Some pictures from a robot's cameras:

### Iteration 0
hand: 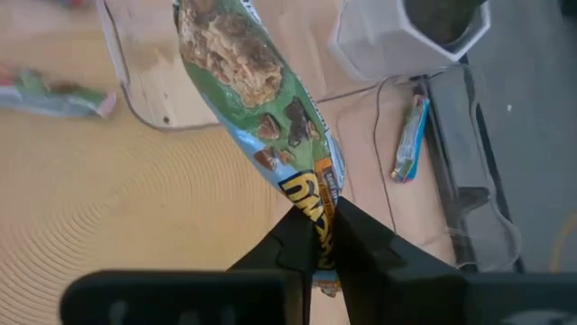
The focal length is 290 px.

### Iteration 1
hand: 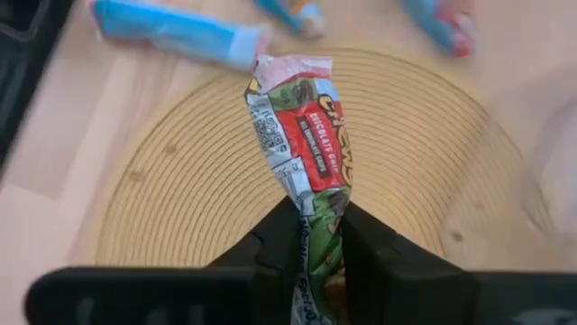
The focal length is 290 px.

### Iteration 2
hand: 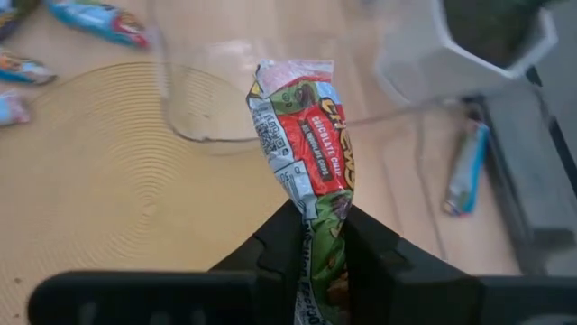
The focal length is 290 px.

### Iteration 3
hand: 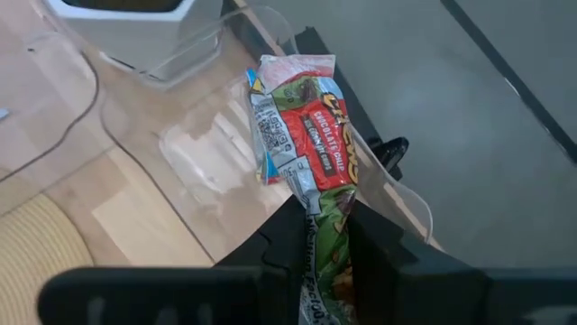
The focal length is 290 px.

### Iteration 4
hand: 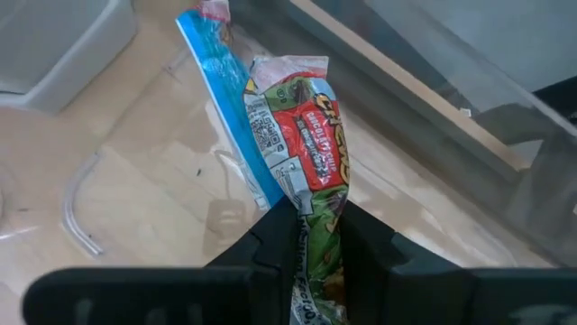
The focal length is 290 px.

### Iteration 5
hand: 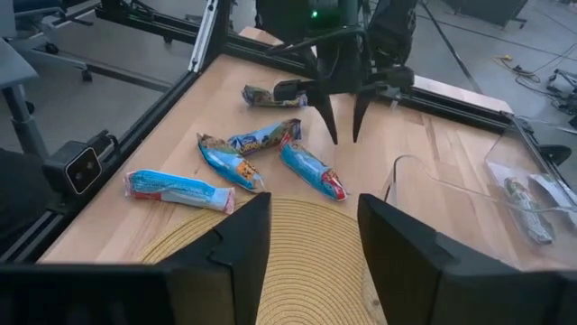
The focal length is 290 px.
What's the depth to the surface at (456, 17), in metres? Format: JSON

{"estimate_m": 5.042}

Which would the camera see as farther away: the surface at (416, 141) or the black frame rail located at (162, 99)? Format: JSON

{"estimate": "surface at (416, 141)"}

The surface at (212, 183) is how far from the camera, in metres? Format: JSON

{"estimate_m": 0.390}

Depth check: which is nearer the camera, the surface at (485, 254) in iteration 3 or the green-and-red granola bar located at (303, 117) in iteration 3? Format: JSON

{"estimate": "green-and-red granola bar located at (303, 117) in iteration 3"}

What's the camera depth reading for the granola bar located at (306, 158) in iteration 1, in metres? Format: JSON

{"estimate_m": 0.087}

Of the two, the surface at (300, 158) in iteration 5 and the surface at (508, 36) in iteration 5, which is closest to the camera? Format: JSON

{"estimate": "surface at (300, 158) in iteration 5"}

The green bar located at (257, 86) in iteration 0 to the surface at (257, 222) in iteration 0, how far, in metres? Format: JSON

{"estimate_m": 0.293}

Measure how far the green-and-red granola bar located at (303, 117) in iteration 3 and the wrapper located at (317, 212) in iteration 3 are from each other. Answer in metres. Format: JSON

{"estimate_m": 0.030}

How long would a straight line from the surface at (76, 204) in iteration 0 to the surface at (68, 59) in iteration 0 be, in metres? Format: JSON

{"estimate_m": 0.151}

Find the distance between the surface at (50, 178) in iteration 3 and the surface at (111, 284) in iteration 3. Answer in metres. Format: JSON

{"estimate_m": 0.335}

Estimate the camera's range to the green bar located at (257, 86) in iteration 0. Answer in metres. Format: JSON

{"estimate_m": 0.083}

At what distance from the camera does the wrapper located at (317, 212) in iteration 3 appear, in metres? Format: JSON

{"estimate_m": 0.086}

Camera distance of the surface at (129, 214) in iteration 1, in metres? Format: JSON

{"estimate_m": 0.214}

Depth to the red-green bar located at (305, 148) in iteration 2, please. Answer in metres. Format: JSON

{"estimate_m": 0.087}

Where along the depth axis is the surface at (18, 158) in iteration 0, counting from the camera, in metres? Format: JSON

{"estimate_m": 0.281}

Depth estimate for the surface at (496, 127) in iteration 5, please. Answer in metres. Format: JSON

{"estimate_m": 0.654}

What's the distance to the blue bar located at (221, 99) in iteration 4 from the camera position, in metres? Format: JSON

{"estimate_m": 0.114}

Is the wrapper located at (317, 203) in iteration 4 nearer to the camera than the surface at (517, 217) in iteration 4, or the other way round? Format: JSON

{"estimate": "wrapper located at (317, 203) in iteration 4"}

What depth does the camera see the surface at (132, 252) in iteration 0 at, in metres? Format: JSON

{"estimate_m": 0.308}

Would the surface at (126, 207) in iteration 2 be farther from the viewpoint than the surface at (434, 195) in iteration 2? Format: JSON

{"estimate": false}

